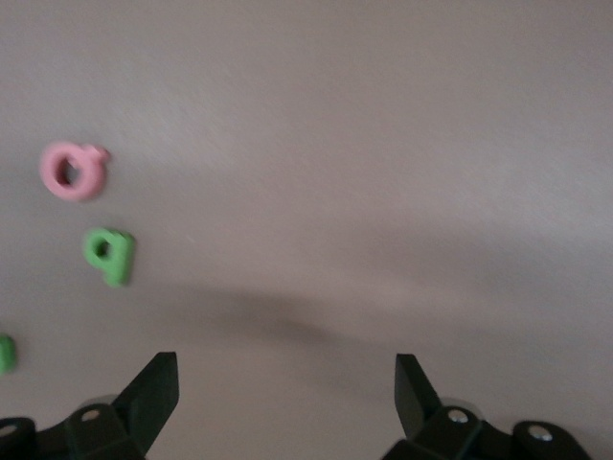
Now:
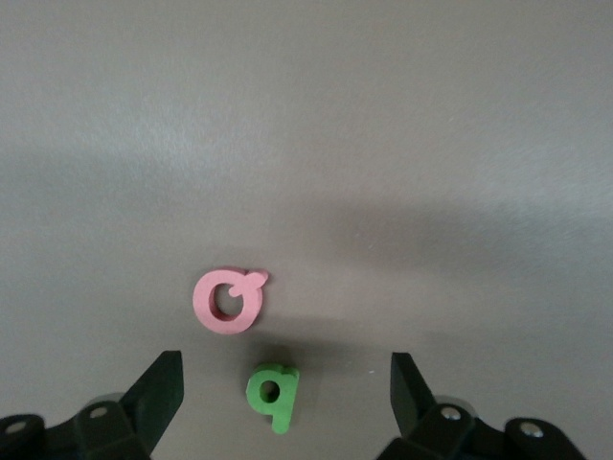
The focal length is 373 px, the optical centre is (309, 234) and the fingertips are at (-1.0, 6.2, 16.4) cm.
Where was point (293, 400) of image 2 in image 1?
[124, 260]
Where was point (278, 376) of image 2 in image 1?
[110, 236]
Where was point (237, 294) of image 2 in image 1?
[78, 167]
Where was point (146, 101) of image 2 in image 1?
out of view
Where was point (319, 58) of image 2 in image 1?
out of view
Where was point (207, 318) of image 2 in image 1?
[49, 181]
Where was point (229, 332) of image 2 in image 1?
[69, 197]
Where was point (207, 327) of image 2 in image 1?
[49, 189]
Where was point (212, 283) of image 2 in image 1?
[55, 152]
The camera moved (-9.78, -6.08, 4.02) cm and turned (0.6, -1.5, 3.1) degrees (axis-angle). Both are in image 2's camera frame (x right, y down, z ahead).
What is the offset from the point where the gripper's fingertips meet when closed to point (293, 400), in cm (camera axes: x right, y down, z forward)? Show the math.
Same point in image 1: (124, 260)
Lens distortion: small
With the camera's turn undone = (124, 260) rotated by (-0.6, 1.5, -3.1) degrees = (138, 273)
Disparity in x = 138 - 293 = -155 px
Pixels from centre = 138 - 309 = -171 px
Depth = (focal length * move right - pixels from centre * move ahead) / disparity = (373 * (-9.78) - (-171) * 4.02) / (-155) = (-3647.94 - (-687.42)) / (-155) = -2960.52 / (-155) = 19.1 cm
Right of the camera = (x - centre x) * depth / focal length = (293 - 309) * 19.1 / 373 = -0.8 cm
Down from the camera = (y - centre y) * depth / focal length = (400 - 234) * 19.1 / 373 = 8.5 cm
Offset = (right, down, depth) - fingertips = (-0.8, 8.5, 19.1) - (-1.0, 6.2, 16.4) = (0.2, 2.3, 2.7) cm
Would the fingertips close on that exact spot? no
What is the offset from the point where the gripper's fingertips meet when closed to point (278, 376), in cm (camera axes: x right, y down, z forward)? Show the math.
Same point in image 1: (110, 236)
Lens distortion: small
With the camera's turn undone = (110, 236) rotated by (-0.6, 1.5, -3.1) degrees = (123, 250)
Disparity in x = 123 - 278 = -155 px
Pixels from centre = 123 - 309 = -186 px
Depth = (focal length * move right - pixels from centre * move ahead) / disparity = (373 * (-9.78) - (-186) * 4.02) / (-155) = (-3647.94 - (-747.72)) / (-155) = -2900.22 / (-155) = 18.7 cm
Right of the camera = (x - centre x) * depth / focal length = (278 - 309) * 18.7 / 373 = -1.6 cm
Down from the camera = (y - centre y) * depth / focal length = (376 - 234) * 18.7 / 373 = 7.1 cm
Offset = (right, down, depth) - fingertips = (-1.6, 7.1, 18.7) - (-1.0, 6.2, 16.4) = (-0.6, 0.9, 2.3) cm
Would the fingertips close on that exact spot? no
